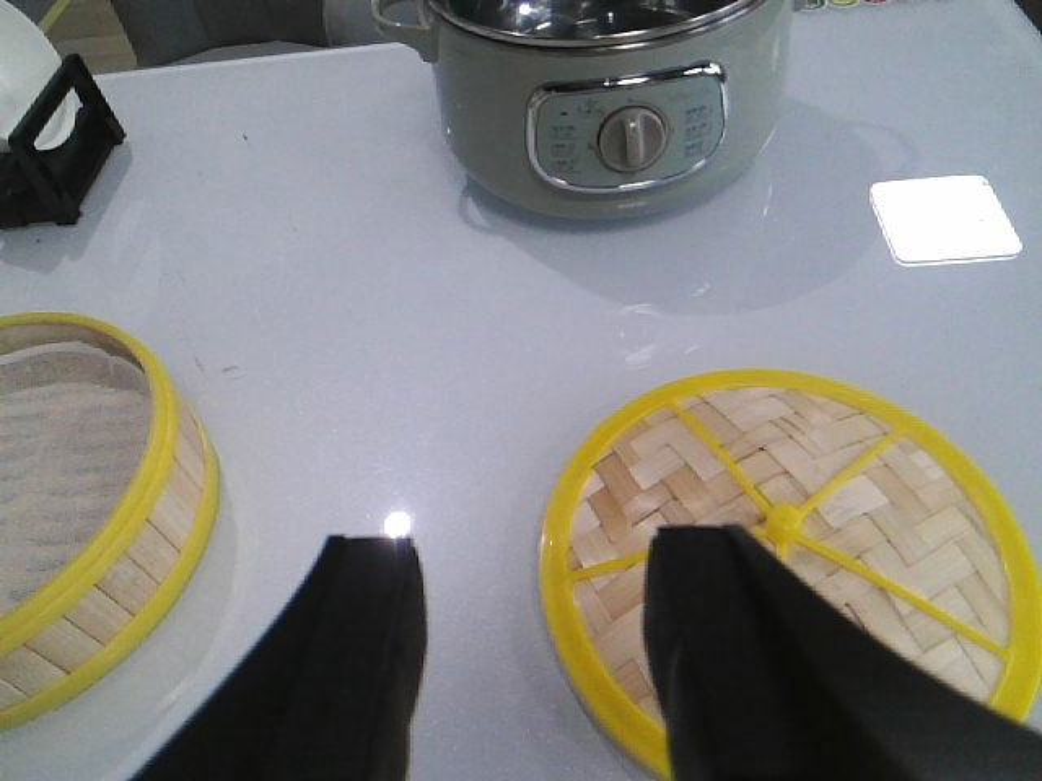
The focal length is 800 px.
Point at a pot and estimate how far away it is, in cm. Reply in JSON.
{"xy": [588, 106], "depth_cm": 46.5}
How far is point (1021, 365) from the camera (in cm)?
45.0
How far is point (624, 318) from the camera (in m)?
0.506
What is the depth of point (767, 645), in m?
0.082
